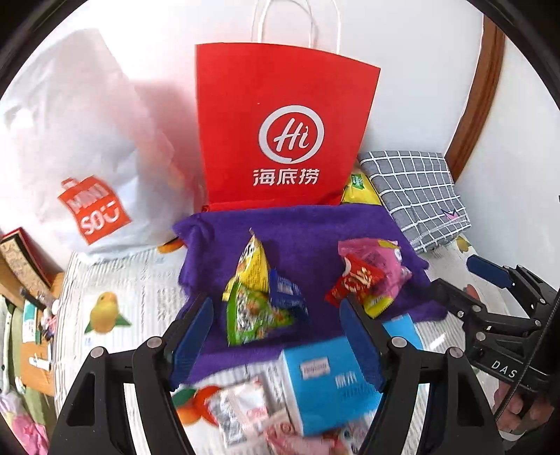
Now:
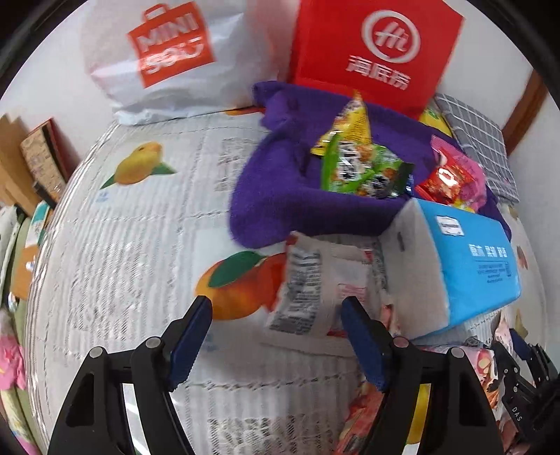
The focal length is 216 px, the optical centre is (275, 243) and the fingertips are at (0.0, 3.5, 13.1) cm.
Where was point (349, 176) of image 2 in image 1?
[245, 327]
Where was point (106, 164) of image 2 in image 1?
[81, 309]
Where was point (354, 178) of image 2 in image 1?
[249, 329]
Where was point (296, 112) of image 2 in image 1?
[212, 245]
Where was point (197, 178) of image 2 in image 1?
[146, 332]
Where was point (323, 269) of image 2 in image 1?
[234, 407]
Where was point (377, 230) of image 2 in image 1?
[273, 360]
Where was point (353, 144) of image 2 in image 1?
[244, 300]
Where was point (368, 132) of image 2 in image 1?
[264, 271]
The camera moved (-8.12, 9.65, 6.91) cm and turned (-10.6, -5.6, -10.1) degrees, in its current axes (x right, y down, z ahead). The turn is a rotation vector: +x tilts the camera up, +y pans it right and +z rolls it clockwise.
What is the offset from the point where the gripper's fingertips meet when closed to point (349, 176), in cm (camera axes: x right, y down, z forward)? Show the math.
In image 1: (245, 327)
Lens distortion: too large to triangulate
Estimated depth ≈ 15.9 cm
Right of the camera ≈ 5.9 cm
Down from the camera ≈ -5.4 cm
Offset = (right, down, depth) - fingertips = (5.9, -5.4, 15.9) - (0.0, 3.5, 13.1) = (5.9, -8.9, 2.8) cm
Is that point where the fingertips would close? no
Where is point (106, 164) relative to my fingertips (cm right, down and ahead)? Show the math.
In image 1: (81, 309)
Lens distortion: too large to triangulate
Estimated depth ≈ 17.9 cm
Right of the camera ≈ -19.4 cm
Down from the camera ≈ -9.1 cm
Offset = (right, down, depth) - fingertips = (-19.4, -9.1, 17.9) - (0.0, 3.5, 13.1) = (-19.4, -12.6, 4.8) cm
Is that point where the fingertips would close? no
